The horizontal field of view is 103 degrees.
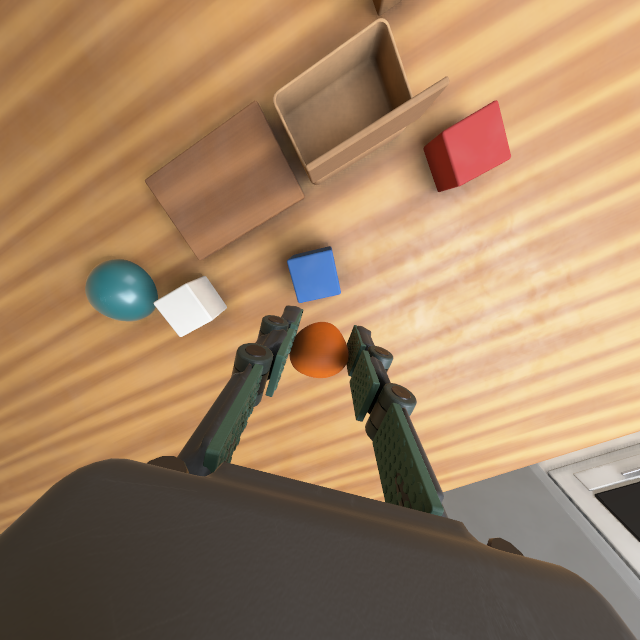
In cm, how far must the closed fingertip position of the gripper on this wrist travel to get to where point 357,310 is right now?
24.4

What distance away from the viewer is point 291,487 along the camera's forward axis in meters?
0.048

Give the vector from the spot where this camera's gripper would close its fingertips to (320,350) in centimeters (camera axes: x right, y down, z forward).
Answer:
(-0.2, 0.3, -1.4)

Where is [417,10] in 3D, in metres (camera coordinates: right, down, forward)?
(0.108, -0.343, 0.279)

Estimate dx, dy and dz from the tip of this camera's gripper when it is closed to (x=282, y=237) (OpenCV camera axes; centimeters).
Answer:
(-5.7, -13.6, 19.9)

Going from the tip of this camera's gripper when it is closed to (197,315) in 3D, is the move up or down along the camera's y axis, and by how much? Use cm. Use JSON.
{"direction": "up", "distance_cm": 2.2}

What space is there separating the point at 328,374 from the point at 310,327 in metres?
0.033

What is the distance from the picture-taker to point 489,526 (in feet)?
4.182

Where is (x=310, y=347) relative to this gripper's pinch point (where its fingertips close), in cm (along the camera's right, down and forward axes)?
(-0.8, 0.1, -1.3)

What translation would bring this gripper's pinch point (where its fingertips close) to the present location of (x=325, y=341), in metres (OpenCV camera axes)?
(0.001, -0.002, -0.012)

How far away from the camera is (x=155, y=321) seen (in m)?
0.422

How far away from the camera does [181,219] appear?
1.147ft

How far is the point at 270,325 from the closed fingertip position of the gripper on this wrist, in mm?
44

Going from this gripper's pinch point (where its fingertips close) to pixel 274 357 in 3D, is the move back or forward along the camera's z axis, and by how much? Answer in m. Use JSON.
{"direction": "back", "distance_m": 0.041}

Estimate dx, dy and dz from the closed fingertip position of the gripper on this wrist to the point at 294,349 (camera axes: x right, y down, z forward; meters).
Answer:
(-0.019, 0.003, -0.006)

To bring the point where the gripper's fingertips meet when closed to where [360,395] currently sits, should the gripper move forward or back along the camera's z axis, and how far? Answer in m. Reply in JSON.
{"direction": "back", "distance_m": 0.040}

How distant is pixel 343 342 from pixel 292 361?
3.6 centimetres

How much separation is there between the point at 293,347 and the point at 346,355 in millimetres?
35

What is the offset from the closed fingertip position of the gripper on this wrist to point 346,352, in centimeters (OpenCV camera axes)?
(1.5, 0.6, -0.3)

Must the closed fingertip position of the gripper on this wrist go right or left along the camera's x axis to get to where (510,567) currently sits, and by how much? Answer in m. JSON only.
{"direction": "right", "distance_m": 0.029}
